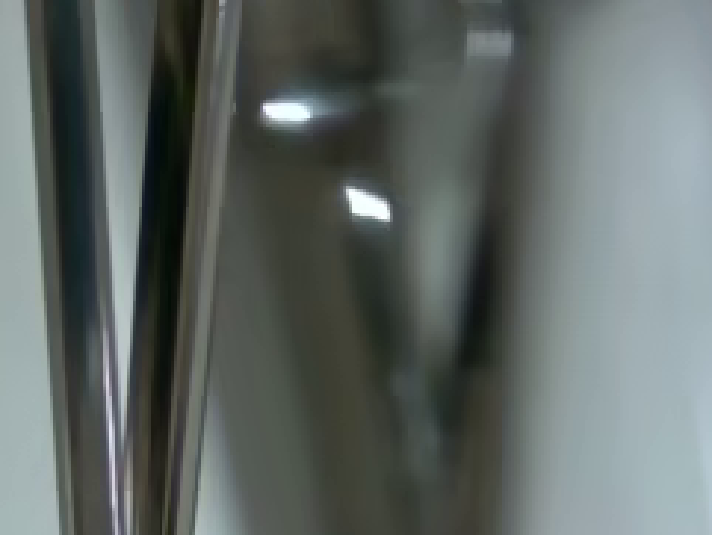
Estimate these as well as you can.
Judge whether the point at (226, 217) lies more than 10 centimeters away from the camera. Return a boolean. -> true
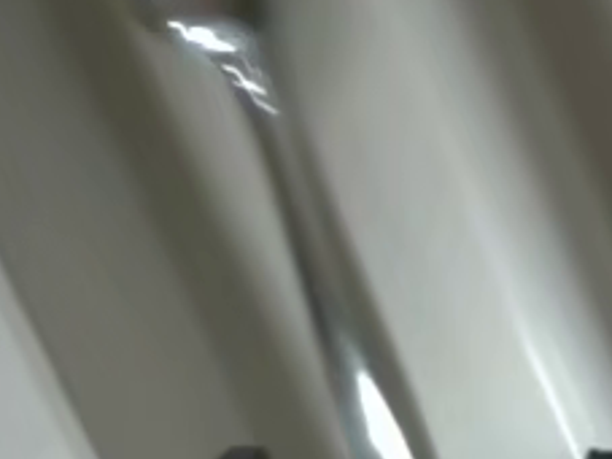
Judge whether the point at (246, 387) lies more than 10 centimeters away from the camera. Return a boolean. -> true
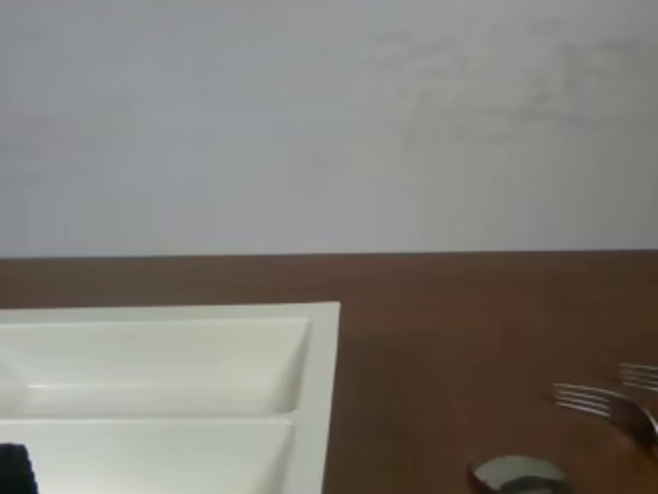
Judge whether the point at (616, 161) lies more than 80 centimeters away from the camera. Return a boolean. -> false
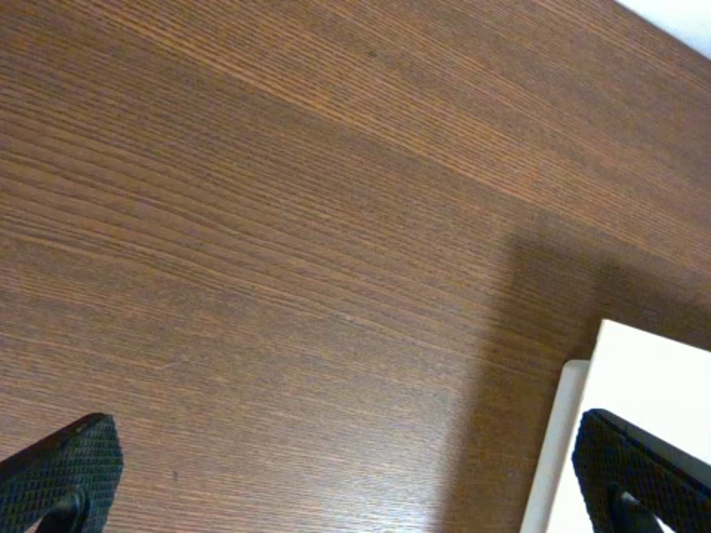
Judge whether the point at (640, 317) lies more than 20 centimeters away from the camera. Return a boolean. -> true
